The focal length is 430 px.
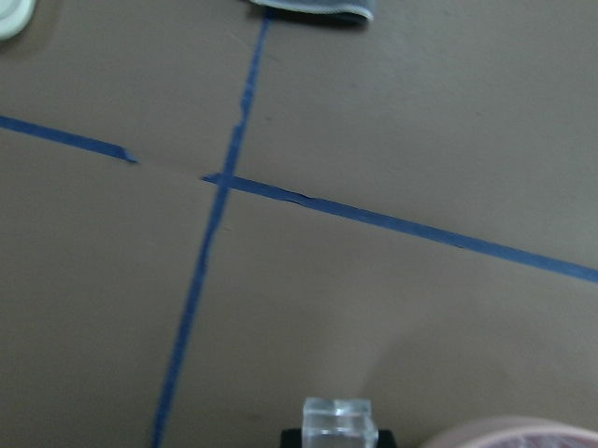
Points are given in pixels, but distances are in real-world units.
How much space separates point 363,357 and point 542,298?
14.6cm

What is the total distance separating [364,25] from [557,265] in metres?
0.246

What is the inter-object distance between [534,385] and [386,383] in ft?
0.370

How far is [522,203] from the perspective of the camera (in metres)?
0.341

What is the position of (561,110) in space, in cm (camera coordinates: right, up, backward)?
(20.9, 9.0, -34.5)

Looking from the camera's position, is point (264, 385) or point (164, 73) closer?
point (264, 385)

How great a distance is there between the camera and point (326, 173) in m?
0.348

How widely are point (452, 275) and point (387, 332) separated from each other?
0.068 m

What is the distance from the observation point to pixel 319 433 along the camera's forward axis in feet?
0.486

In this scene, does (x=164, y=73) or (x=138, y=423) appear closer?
(x=138, y=423)

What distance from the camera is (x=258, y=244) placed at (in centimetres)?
34.5

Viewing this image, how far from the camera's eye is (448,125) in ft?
1.139

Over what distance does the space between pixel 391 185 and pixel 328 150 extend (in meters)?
0.058

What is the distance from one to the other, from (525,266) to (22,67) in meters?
0.442

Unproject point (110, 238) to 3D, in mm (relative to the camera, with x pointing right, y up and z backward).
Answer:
(-153, -13, -348)

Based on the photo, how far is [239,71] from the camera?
1.168ft

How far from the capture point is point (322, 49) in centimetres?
35.5

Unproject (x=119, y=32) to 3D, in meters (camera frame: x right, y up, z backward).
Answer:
(-0.152, 0.160, -0.362)

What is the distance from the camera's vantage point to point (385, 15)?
14.02 inches

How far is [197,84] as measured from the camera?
1.169 ft
